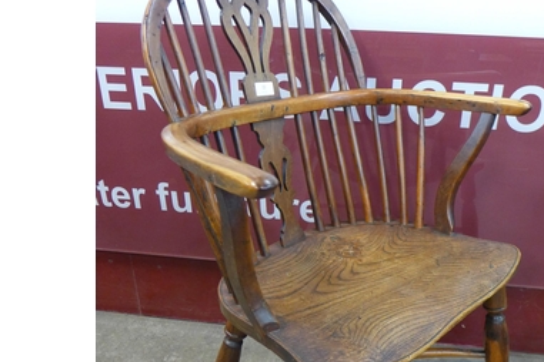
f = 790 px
At full length, the chair arm at <346, 100> measures close to 0.57 m.
The camera sees the chair arm at <346, 100> at a depth of 1.31 m.
From the lens, the pierced splat at <260, 79> is about 1.26 m away.
